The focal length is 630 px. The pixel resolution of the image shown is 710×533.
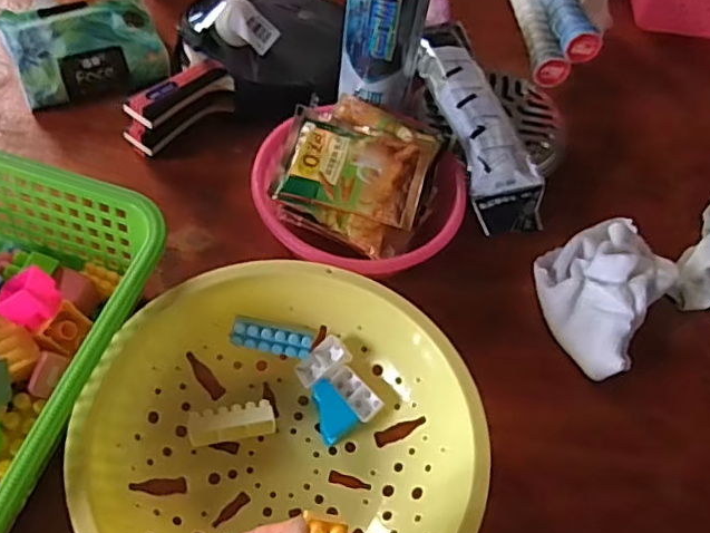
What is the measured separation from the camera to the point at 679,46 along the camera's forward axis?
2.496 feet

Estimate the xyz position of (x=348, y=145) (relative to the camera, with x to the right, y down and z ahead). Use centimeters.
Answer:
(-0.6, -9.4, 51.7)

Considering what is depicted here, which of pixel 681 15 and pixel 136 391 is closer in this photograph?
pixel 136 391

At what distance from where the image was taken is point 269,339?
1.461ft

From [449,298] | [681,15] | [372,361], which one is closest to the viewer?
[372,361]

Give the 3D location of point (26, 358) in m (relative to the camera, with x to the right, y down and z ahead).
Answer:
(-0.220, 0.062, 0.408)

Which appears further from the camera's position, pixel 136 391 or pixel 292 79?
pixel 292 79

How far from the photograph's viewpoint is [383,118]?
0.552m

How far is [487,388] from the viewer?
480 mm

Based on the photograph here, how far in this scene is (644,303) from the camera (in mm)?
487

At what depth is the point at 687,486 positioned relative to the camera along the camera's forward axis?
0.437 m

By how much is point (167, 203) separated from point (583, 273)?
0.356 meters

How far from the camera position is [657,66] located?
2.356 feet

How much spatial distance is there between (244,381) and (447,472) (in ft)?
0.532

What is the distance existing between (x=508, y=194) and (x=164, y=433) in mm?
325

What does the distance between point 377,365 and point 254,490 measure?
0.125m

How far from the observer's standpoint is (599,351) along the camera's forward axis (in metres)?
0.478

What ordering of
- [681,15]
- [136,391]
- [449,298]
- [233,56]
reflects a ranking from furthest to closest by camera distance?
[681,15], [233,56], [449,298], [136,391]

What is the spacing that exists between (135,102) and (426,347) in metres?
0.322

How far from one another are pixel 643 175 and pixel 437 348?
1.055 feet

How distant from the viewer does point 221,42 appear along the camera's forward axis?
1.970ft

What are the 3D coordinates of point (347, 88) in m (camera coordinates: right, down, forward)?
(-0.008, -0.153, 0.574)
